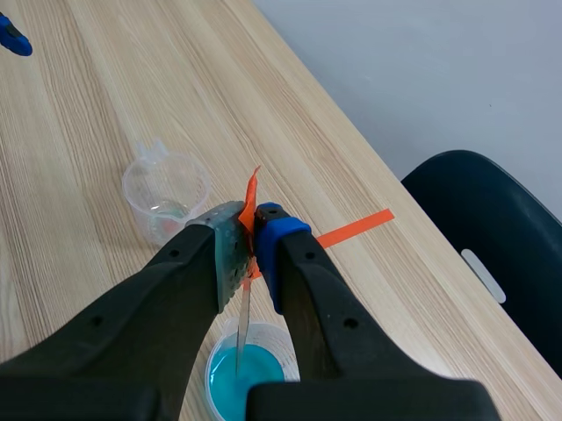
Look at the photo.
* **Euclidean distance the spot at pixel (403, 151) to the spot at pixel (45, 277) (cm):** 102.2
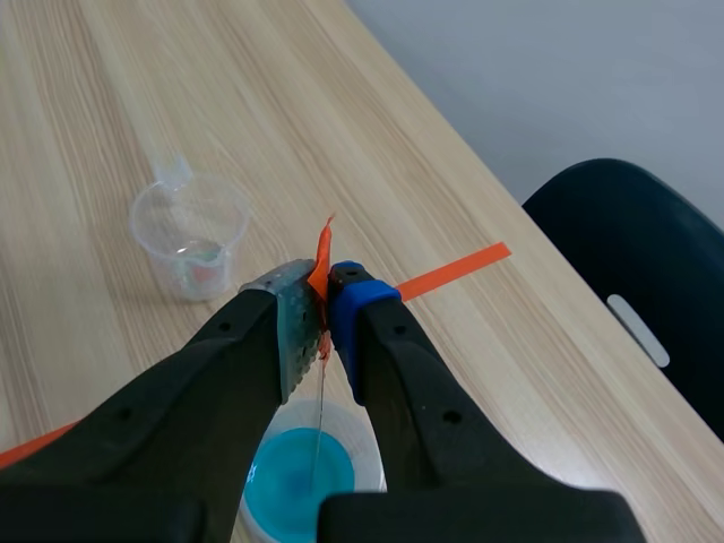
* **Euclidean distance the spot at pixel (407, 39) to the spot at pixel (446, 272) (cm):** 61.1
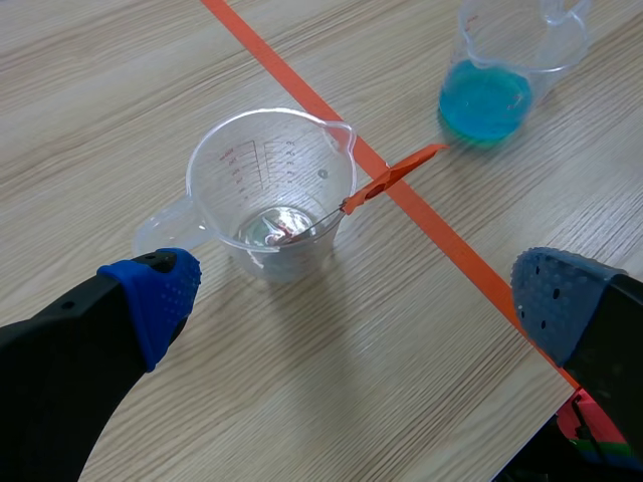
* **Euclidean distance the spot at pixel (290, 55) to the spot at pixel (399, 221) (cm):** 20.8
